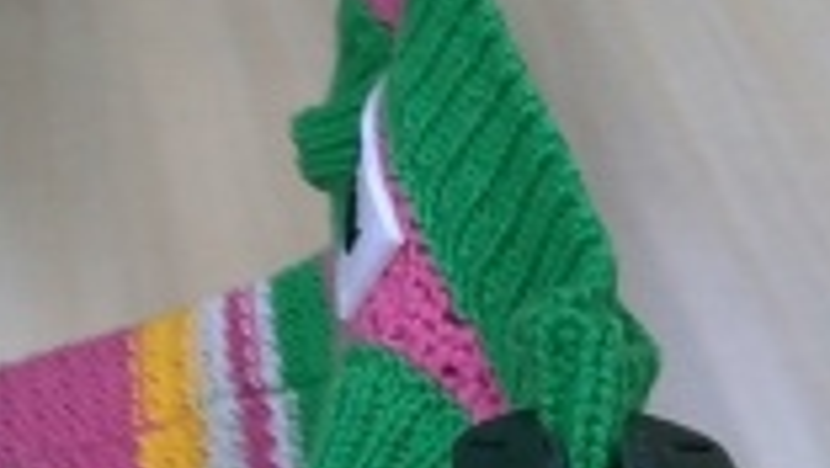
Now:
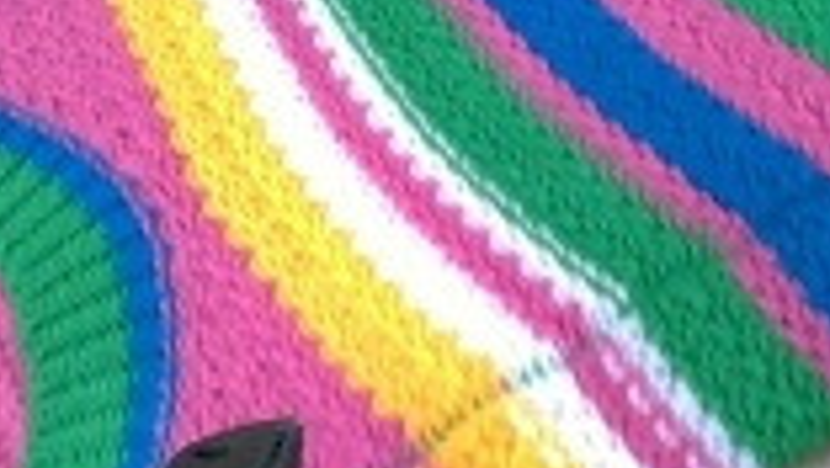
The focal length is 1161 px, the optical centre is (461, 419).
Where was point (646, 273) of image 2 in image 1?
out of view
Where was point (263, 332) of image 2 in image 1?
out of view
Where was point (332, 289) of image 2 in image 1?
out of view
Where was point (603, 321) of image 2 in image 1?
out of view
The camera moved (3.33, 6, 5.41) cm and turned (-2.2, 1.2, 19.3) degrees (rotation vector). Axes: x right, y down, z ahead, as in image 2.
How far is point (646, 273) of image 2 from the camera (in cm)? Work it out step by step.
Same point in image 1: out of view, so can't triangulate
Estimated depth ≈ 16.0 cm
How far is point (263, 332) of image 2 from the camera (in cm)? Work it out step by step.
Same point in image 1: out of view, so can't triangulate
Estimated depth ≈ 16.4 cm
